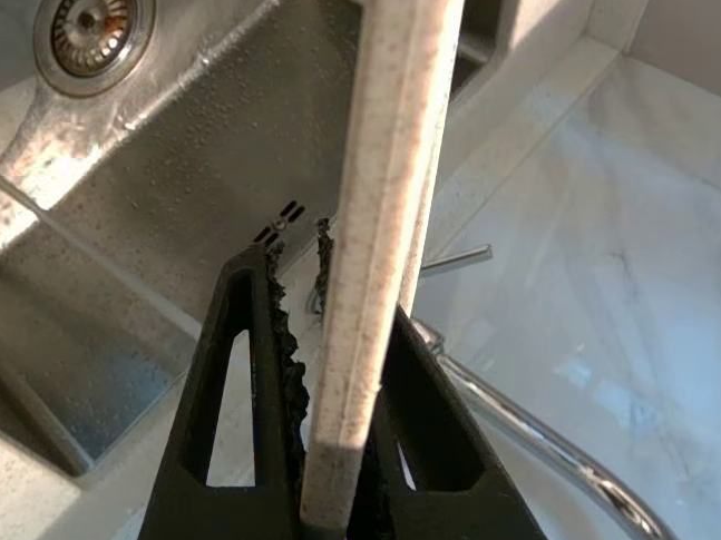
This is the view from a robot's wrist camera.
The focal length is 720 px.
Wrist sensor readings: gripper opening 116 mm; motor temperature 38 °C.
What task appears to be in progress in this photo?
Holding a long, pale object over a sink

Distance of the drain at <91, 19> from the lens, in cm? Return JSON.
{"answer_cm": 52.3}

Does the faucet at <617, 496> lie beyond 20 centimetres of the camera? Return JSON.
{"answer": true}

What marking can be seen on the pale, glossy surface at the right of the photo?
The surface bears faint grey, marble-like veining.

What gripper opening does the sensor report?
116 mm

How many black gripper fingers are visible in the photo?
Two fingers

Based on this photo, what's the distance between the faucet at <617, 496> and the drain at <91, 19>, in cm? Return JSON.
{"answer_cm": 50.5}

